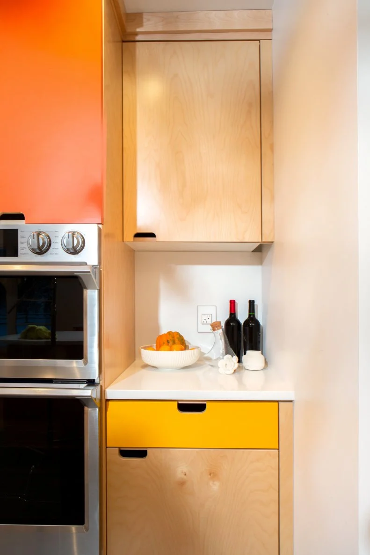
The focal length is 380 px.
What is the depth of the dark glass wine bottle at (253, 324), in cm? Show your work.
Opposite edges: (251, 299), (252, 350)
Real size: about 23.1 cm
Size in pixels = sqrt((252 - 251)^2 + (350 - 299)^2) = 51 px
Distance from the camera = focal length * real size / size in pixels = 380 * 23.1 / 51 = 172.1 cm
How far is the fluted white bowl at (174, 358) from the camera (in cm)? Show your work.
Opposite edges: (140, 356), (200, 357)
Real size: about 23.3 cm
Size in pixels = sqrt((200 - 140)^2 + (357 - 356)^2) = 60 px
Distance from the camera = focal length * real size / size in pixels = 380 * 23.3 / 60 = 147.6 cm
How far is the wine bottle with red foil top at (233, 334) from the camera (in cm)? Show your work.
Opposite edges: (235, 301), (238, 361)
Real size: about 27.1 cm
Size in pixels = sqrt((238 - 235)^2 + (361 - 301)^2) = 60 px
Distance from the camera = focal length * real size / size in pixels = 380 * 27.1 / 60 = 171.6 cm
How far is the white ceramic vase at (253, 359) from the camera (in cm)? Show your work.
Opposite edges: (242, 360), (265, 360)
Real size: about 9.4 cm
Size in pixels = 265 - 242 = 23 px
Distance from the camera = focal length * real size / size in pixels = 380 * 9.4 / 23 = 155.3 cm
